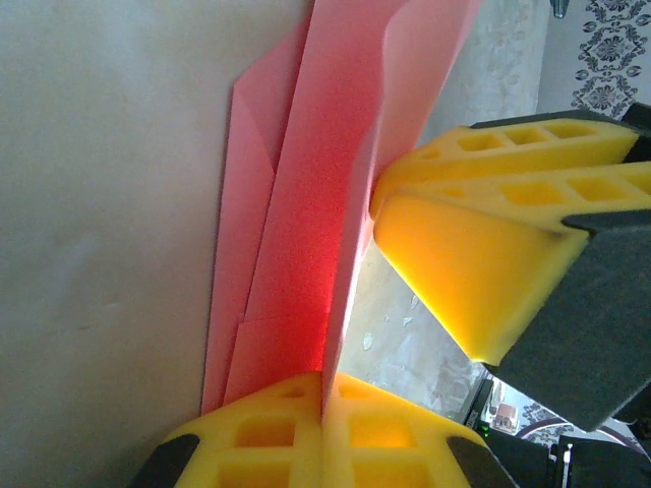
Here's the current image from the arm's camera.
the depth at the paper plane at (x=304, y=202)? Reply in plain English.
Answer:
Looking through the camera, the paper plane at (x=304, y=202) is about 88 mm away.
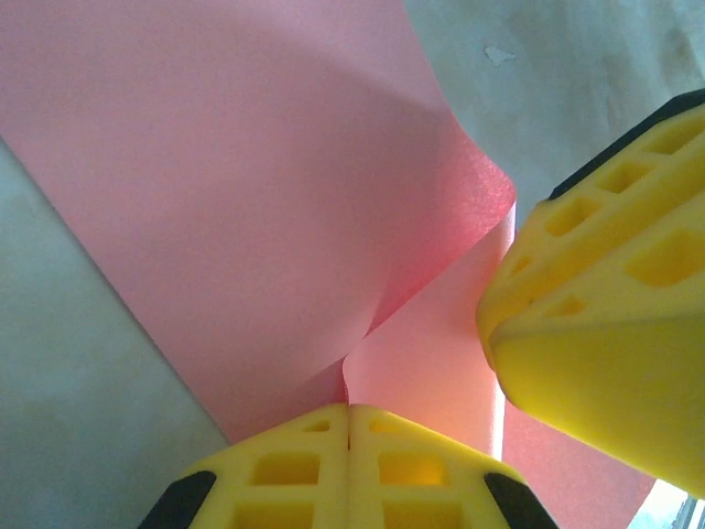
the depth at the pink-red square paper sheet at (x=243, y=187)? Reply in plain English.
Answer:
Looking through the camera, the pink-red square paper sheet at (x=243, y=187) is about 86 mm away.
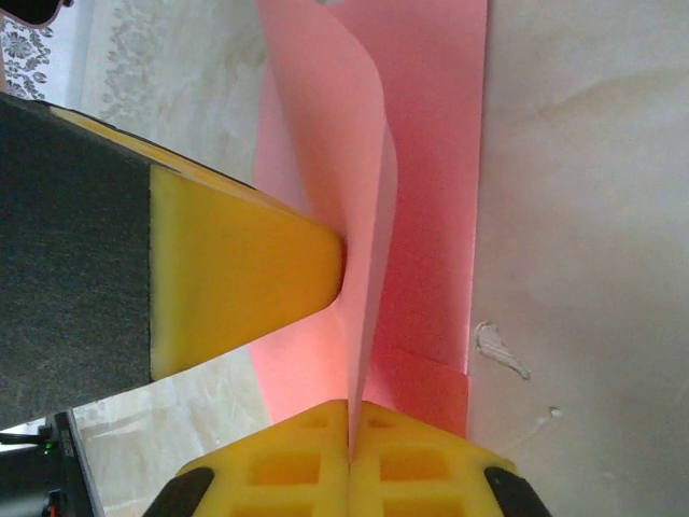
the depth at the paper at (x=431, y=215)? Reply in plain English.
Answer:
Looking through the camera, the paper at (x=431, y=215) is about 95 mm away.
